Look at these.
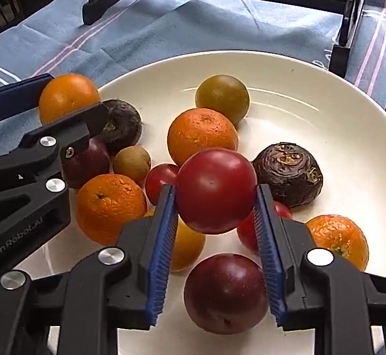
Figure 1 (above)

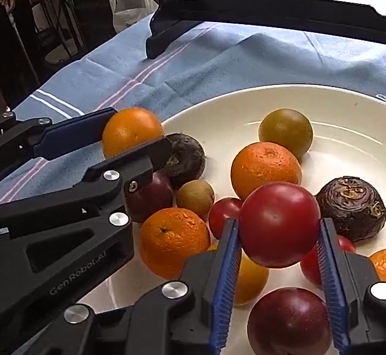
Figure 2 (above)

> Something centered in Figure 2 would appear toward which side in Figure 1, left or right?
left
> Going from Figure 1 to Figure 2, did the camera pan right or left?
left
